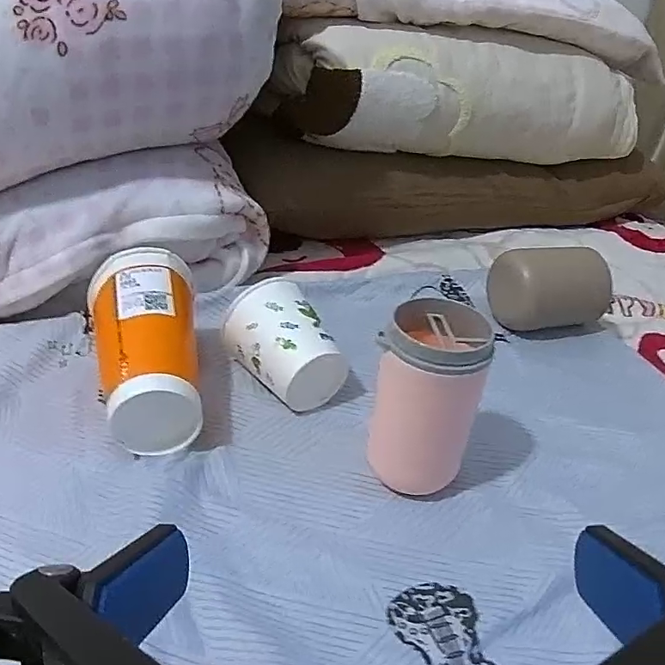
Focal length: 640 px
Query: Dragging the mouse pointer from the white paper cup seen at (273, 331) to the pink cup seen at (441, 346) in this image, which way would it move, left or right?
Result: right
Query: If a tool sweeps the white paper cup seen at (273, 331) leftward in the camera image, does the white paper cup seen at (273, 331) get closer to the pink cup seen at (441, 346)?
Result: no
